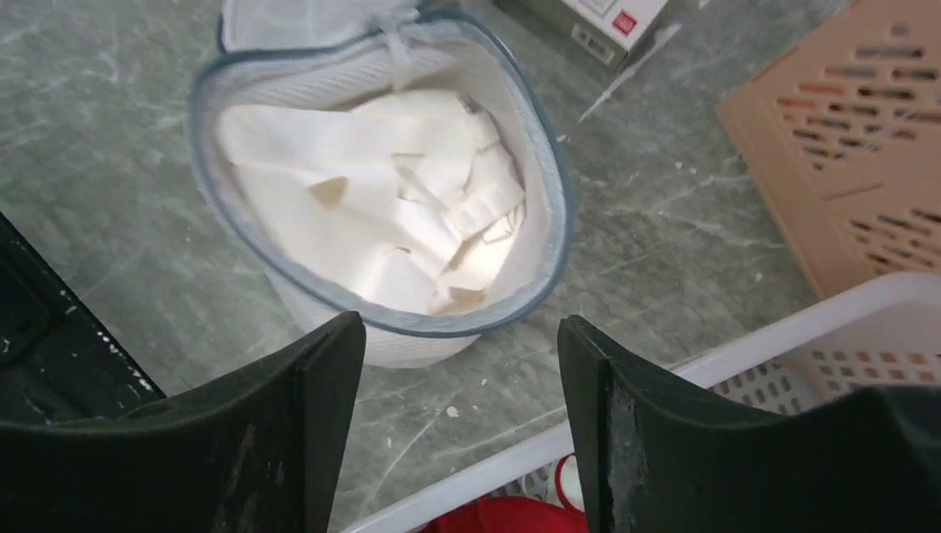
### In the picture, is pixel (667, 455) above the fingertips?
no

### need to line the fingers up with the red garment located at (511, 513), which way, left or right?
right

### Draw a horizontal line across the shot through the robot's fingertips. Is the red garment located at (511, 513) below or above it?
below

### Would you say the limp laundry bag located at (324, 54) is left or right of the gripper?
left

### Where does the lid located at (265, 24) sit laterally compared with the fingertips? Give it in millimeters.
left by 121 millimetres

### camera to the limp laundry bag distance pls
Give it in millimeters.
236 millimetres

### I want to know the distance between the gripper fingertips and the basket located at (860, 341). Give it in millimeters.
250 millimetres

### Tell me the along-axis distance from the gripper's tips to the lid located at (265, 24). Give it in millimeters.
207 millimetres

